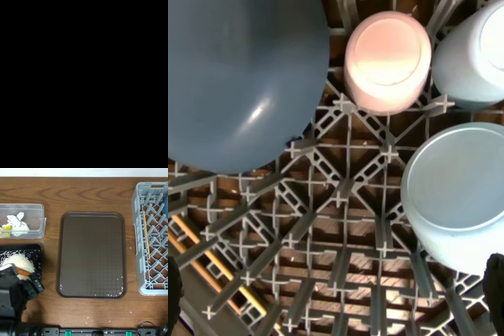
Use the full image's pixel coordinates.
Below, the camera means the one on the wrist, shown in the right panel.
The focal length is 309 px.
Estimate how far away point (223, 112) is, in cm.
22.7
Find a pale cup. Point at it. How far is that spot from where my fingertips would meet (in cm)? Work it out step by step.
Where the fingertips would meet: pixel (325, 282), depth ≈ 9.5 cm
Pale cup: pixel (385, 51), depth ≈ 20.7 cm
Forward = object depth - fingertip depth = 20.7 - 9.5 = 11.2 cm
Right of the fingertips ≈ 4.1 cm
Down from the fingertips ≈ -11.4 cm
Distance = √(forward² + right² + down²) = √(11.2² + 4.1² + (-11.4)²) = 16.5 cm
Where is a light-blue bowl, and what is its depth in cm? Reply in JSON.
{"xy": [485, 194], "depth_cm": 20.3}
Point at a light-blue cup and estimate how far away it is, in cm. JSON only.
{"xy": [499, 47], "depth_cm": 19.3}
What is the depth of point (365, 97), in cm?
23.0
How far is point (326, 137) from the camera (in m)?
0.321
